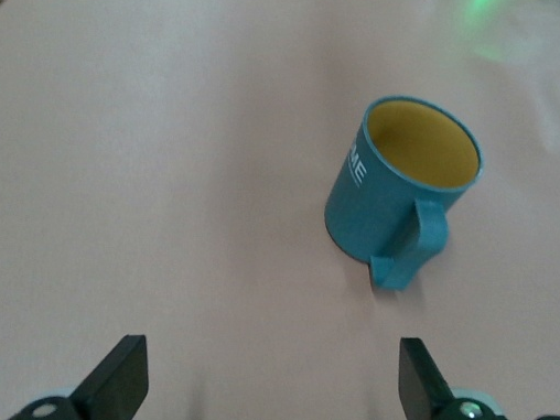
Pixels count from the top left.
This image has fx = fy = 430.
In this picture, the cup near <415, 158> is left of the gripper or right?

right

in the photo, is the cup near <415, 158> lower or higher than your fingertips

higher

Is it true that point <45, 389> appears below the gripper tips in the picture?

yes

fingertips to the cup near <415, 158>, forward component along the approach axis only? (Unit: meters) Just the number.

0.146

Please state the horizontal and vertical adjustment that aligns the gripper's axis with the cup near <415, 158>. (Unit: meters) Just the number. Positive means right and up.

[0.090, 0.068]

